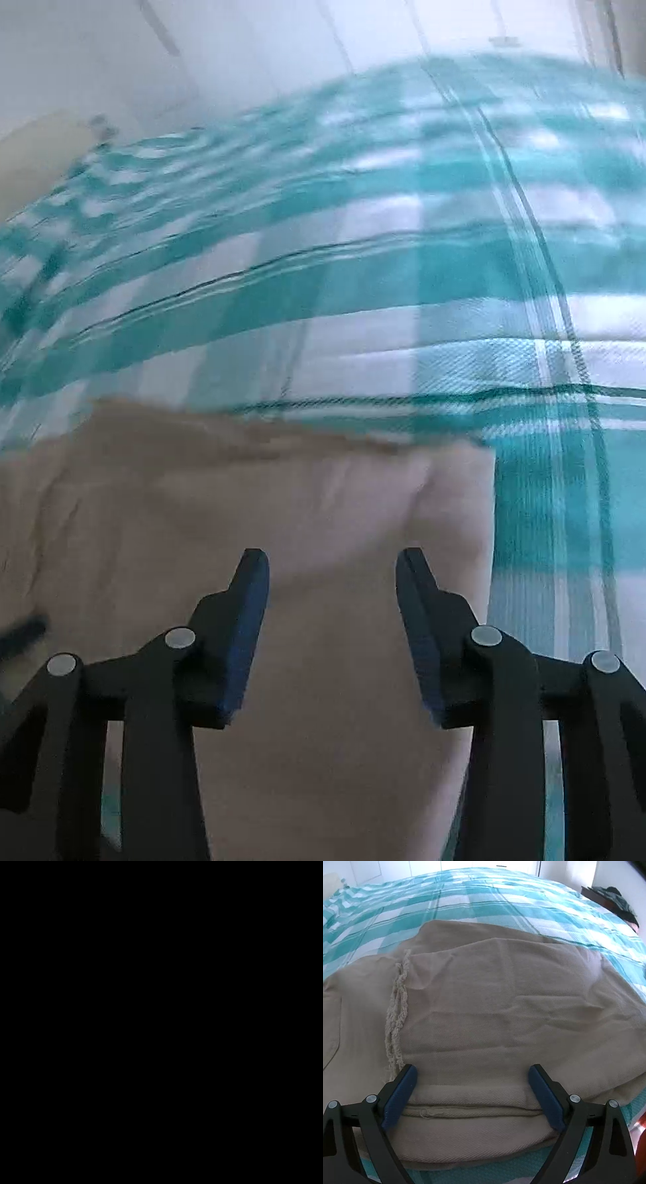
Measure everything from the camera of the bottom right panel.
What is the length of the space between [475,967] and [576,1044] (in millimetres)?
119

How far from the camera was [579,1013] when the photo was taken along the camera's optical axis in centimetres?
12.5

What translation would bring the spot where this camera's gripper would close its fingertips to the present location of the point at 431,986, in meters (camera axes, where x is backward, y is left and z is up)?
(-0.001, 0.036, 0.070)

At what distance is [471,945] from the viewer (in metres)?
0.165

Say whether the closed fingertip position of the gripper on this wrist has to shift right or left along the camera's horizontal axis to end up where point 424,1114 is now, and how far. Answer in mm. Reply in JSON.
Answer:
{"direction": "left", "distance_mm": 30}

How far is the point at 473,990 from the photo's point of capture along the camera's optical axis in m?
0.128

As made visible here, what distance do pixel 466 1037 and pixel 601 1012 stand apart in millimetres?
136

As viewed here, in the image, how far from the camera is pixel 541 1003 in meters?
0.123

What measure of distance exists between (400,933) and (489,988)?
0.694 feet

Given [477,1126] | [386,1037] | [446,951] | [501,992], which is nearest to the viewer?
[477,1126]

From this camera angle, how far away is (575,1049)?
115 mm

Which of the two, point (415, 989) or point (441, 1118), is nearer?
point (441, 1118)

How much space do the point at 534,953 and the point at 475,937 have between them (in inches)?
3.00

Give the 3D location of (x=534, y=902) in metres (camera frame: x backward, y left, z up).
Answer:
(-0.302, -0.142, 0.318)

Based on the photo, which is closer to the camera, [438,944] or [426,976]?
[426,976]

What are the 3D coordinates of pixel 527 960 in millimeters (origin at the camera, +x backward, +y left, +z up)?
(-153, -48, 67)

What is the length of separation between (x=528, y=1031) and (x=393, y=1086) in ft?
0.330

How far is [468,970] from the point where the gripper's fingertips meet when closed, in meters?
0.088

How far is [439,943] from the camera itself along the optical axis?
0.165 metres

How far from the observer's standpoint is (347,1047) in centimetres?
9.6

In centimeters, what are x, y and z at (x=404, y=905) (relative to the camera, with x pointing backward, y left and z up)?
(-28.2, 20.4, 32.0)

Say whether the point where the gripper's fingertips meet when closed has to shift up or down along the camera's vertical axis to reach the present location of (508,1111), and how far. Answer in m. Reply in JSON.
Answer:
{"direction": "down", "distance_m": 0.021}

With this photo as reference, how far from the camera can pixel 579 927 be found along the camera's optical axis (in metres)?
0.255

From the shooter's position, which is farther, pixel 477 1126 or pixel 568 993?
pixel 568 993

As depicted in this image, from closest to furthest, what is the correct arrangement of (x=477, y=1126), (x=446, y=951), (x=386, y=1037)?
(x=477, y=1126) < (x=386, y=1037) < (x=446, y=951)

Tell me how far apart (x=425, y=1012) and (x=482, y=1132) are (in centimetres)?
9.8

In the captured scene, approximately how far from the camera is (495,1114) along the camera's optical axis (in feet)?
0.290
